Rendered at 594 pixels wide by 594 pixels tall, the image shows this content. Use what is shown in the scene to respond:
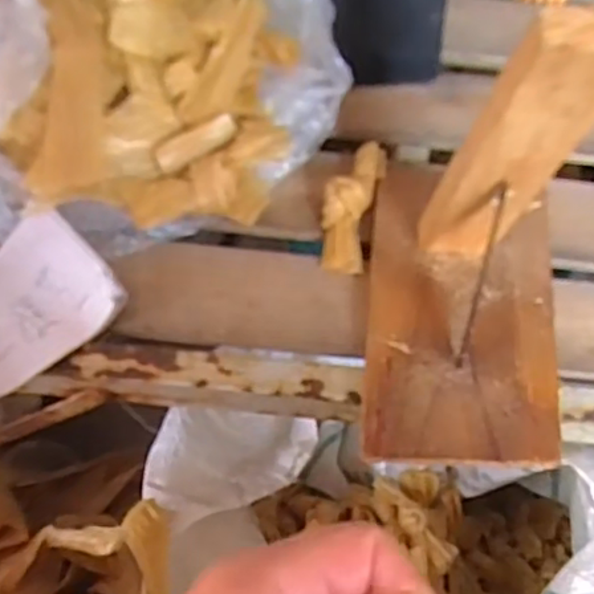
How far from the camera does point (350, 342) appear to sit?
15.80 inches

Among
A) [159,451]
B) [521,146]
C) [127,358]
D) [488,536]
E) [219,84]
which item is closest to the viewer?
[521,146]

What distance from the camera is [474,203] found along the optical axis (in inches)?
13.97

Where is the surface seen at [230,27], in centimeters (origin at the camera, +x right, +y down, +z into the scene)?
(-3.8, -15.4, 43.7)

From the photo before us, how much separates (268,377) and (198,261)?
80mm

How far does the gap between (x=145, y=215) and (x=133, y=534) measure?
184mm

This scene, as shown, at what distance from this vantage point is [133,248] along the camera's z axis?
42.2cm

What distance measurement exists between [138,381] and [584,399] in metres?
0.240

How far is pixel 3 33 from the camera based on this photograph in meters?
0.392

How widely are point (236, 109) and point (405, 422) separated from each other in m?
0.209

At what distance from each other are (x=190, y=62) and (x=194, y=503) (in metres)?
0.265

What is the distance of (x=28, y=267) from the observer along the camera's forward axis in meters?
0.408

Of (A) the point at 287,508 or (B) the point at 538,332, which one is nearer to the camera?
(B) the point at 538,332

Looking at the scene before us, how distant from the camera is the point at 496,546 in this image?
1.789 feet

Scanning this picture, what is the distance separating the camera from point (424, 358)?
38.5 cm

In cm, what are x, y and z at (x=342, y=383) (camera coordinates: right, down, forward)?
(2.4, 4.6, 38.8)

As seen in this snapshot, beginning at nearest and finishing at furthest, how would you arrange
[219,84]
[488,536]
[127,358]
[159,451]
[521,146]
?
[521,146]
[127,358]
[219,84]
[159,451]
[488,536]

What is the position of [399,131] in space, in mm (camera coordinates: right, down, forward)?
(65, -104, 474)

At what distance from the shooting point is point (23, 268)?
40.8 cm

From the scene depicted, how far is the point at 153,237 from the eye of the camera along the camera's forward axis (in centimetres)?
41.8

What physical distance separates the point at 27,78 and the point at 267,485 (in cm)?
28.5

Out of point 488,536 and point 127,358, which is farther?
point 488,536

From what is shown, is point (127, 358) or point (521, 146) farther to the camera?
point (127, 358)
